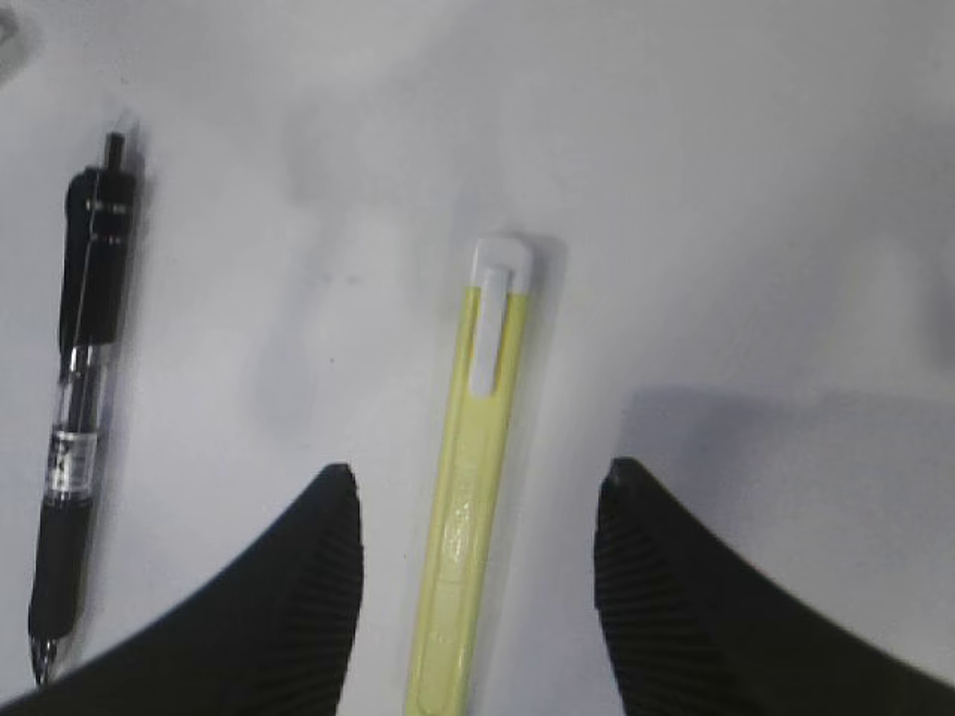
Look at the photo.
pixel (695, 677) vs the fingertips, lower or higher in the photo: lower
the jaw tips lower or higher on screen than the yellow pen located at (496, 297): lower
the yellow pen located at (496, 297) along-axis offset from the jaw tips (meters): 0.06
